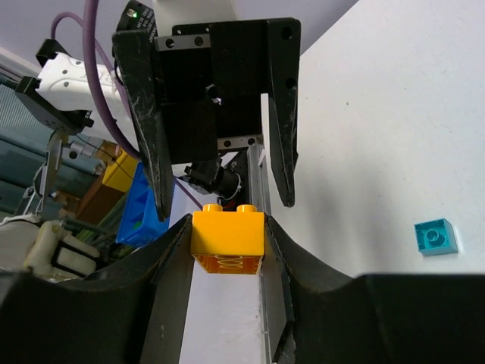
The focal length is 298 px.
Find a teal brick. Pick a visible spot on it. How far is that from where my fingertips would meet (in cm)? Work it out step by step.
Where the fingertips would meet: at (229, 219), depth ≈ 14.9 cm
Teal brick: at (435, 237), depth ≈ 32.4 cm
Ahead = object depth − fingertip depth = 32.4 − 14.9 = 17.5 cm
Right of the fingertips ≈ 21.9 cm
Down from the fingertips ≈ 3.9 cm
Total distance = √(ahead² + right² + down²) = √(17.5² + 21.9² + 3.9²) = 28.3 cm
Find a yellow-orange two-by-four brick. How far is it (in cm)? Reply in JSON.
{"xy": [227, 241], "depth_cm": 12.6}
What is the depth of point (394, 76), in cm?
47.1
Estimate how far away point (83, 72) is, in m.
0.384
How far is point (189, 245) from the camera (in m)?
0.128
